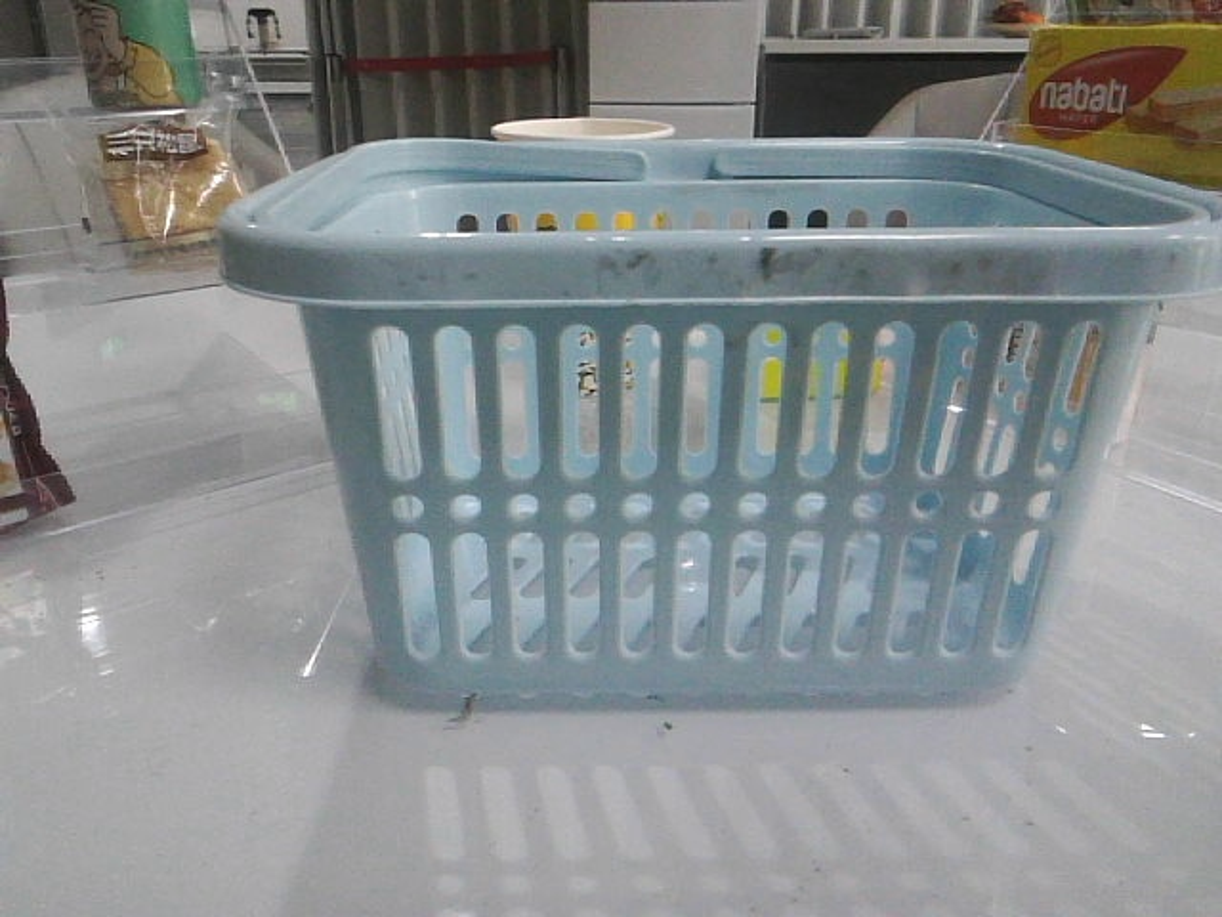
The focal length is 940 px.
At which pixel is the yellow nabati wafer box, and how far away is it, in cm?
(1142, 92), 58.6 cm
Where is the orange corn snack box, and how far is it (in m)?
(1081, 379), 0.294 m
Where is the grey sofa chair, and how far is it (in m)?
(967, 106), 1.626 m
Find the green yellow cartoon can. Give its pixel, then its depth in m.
(132, 54), 0.571 m
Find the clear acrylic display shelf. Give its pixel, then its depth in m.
(1154, 121), 0.583 m
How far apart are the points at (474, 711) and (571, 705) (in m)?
0.037
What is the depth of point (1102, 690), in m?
0.362
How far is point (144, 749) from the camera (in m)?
0.335
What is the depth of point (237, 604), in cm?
42.1
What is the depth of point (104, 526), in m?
0.485
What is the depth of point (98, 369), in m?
0.711
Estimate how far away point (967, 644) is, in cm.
34.0
